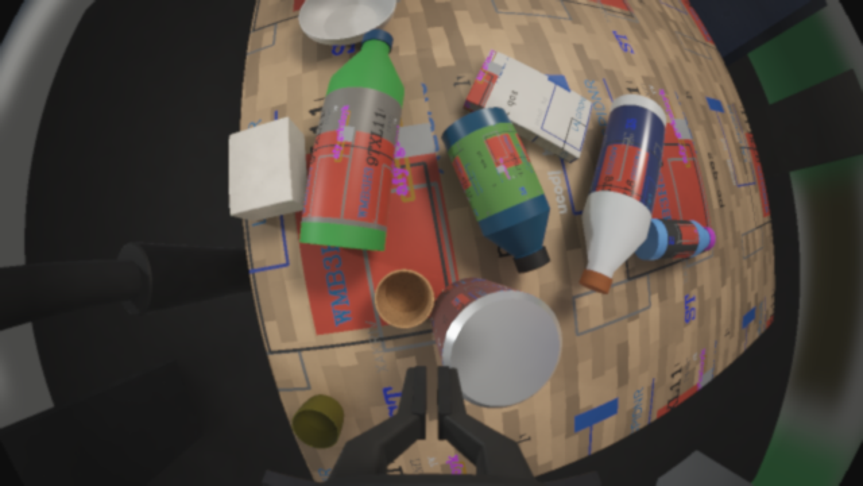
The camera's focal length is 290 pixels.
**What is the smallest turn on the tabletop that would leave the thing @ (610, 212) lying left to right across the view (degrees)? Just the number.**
65

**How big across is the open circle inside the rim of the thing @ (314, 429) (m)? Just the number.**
0.044

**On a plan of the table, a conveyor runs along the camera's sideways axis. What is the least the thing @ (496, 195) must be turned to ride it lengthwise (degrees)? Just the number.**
67

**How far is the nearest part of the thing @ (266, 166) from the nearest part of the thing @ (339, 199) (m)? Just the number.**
0.009

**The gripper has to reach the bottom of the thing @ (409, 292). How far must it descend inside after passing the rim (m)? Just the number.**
0.037

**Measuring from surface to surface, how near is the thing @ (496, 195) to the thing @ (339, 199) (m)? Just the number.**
0.036

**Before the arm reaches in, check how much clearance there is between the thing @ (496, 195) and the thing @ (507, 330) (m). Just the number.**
0.017

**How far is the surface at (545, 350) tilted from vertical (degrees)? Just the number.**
90

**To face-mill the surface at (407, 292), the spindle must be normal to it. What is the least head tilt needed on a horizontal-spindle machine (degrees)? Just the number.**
90

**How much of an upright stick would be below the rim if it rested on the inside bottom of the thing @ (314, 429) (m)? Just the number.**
0.029

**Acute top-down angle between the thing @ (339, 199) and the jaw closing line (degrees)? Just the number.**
85

